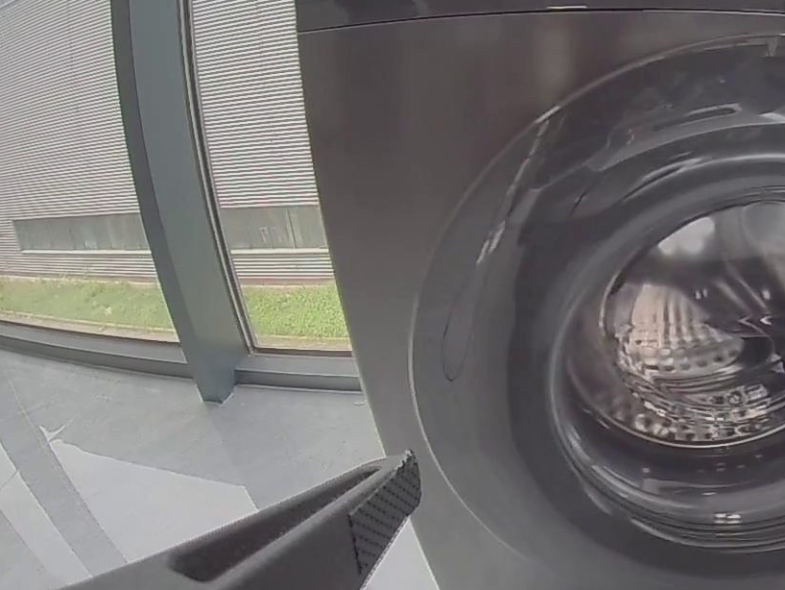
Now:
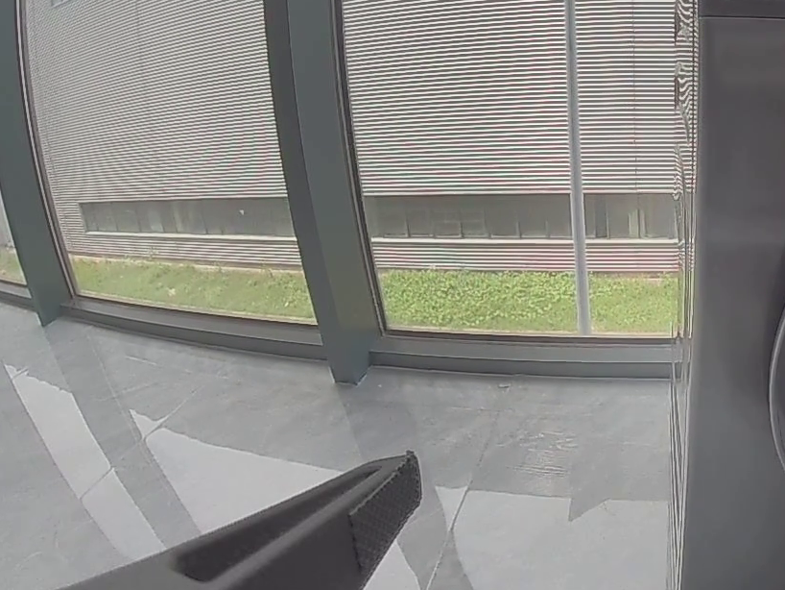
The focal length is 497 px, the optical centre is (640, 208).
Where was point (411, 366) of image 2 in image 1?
[276, 384]
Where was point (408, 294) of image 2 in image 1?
[273, 308]
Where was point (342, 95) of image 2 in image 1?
[193, 106]
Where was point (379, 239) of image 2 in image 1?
[249, 251]
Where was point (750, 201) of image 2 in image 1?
[375, 219]
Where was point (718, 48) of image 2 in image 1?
[316, 57]
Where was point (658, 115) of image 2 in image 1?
hidden
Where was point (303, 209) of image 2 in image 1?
[156, 224]
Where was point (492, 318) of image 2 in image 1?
hidden
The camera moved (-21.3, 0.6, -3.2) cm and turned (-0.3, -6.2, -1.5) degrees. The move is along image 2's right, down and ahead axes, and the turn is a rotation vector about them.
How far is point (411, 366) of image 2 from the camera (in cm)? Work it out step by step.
Match in image 1: (276, 384)
Lens distortion: too large to triangulate
Depth ≈ 109.7 cm
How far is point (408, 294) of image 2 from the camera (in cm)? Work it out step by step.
Match in image 1: (273, 308)
Lens distortion: too large to triangulate
Depth ≈ 113.2 cm
